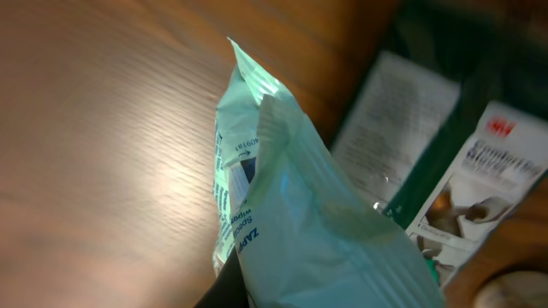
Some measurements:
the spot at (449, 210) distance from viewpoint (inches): 8
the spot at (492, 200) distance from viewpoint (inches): 8
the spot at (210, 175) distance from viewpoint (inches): 8
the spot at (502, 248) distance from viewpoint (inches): 8
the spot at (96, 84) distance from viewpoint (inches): 7
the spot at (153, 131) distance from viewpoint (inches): 8
